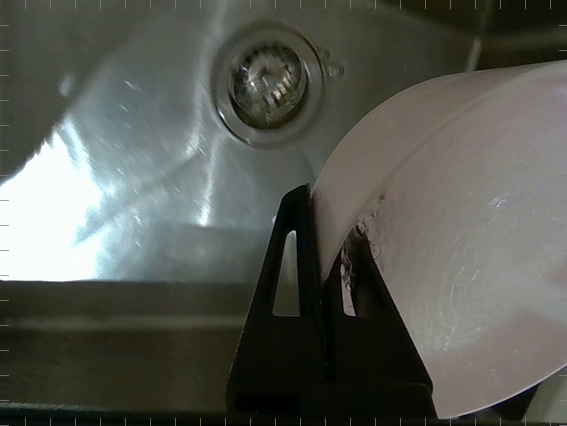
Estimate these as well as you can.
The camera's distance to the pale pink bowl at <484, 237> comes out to 16 cm.
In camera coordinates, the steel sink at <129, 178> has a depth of 35 cm.
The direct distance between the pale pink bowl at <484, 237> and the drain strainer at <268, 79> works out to 27 cm.
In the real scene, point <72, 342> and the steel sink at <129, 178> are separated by 16 cm, point to point.
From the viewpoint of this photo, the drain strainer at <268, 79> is 37 cm away.
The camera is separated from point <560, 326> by 15 cm.
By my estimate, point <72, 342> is 35 cm from the camera.
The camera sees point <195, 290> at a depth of 40 cm.
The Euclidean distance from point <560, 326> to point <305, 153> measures 29 cm.
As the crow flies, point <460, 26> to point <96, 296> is 46 cm.
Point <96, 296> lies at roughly 37 cm from the camera.
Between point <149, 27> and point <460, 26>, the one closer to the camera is point <149, 27>.
